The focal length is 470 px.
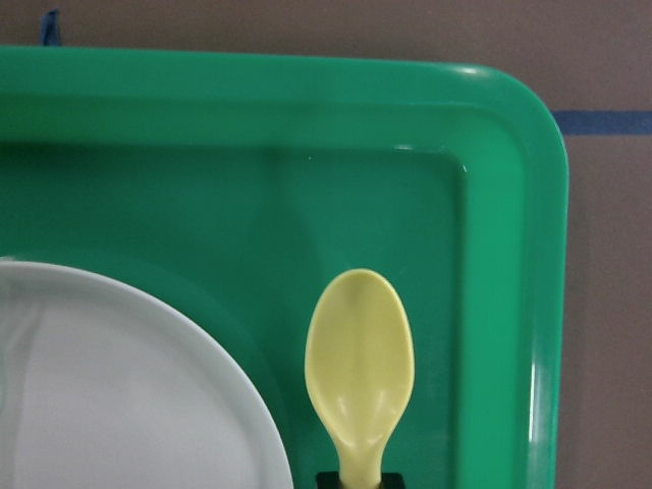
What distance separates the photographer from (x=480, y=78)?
15.6 centimetres

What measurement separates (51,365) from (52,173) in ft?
0.224

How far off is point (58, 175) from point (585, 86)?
0.204 m

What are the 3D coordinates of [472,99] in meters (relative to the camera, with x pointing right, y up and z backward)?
(0.049, 0.049, -0.158)

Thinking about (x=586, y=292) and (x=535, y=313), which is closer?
(x=535, y=313)

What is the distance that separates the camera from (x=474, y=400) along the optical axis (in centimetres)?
19.3

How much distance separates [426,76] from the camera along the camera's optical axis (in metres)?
0.151

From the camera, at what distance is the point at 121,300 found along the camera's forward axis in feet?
0.529

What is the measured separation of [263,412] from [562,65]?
17.4 cm

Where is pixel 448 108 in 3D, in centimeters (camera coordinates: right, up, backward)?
(4.2, 4.7, -16.1)

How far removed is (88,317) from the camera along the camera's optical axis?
16.7cm

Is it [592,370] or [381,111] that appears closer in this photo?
[381,111]

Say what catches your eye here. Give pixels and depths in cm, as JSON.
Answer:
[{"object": "small yellow spoon", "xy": [360, 377], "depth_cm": 14.6}]

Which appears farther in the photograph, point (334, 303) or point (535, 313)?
point (535, 313)

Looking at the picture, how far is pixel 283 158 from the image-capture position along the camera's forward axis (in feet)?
0.580

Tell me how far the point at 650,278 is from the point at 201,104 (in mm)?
194

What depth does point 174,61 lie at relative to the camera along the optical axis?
0.454ft

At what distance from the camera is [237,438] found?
17.6cm
